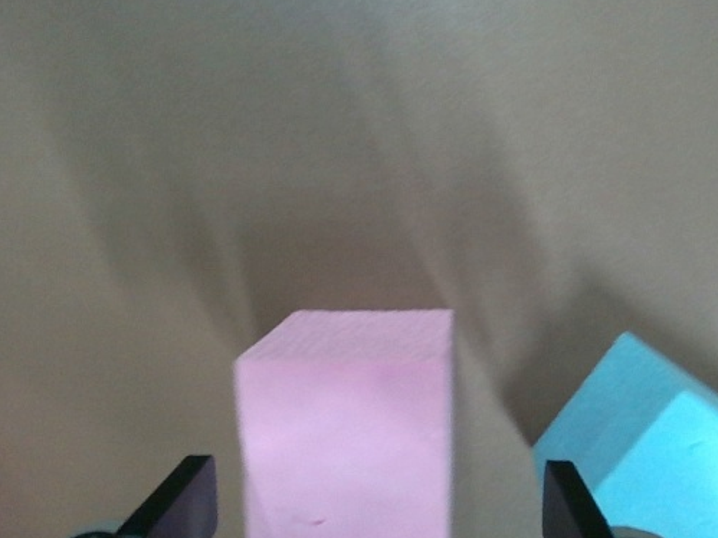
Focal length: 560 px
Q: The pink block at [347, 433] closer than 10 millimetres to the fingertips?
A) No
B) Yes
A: A) No
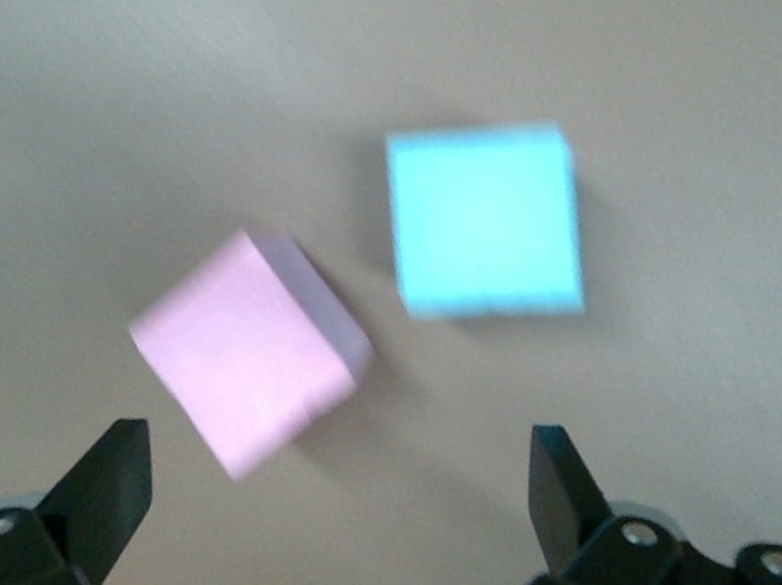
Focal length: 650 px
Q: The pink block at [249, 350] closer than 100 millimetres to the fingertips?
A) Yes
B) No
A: A) Yes
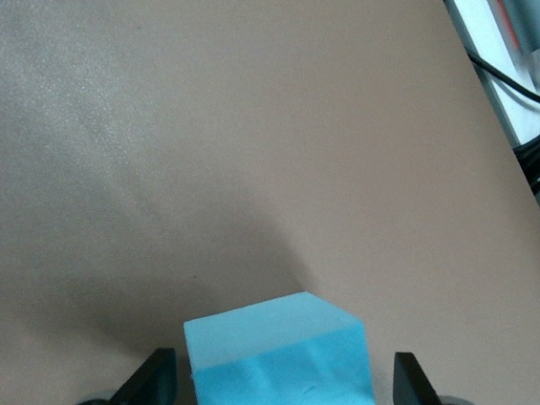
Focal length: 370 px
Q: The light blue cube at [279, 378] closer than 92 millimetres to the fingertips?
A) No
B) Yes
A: B) Yes
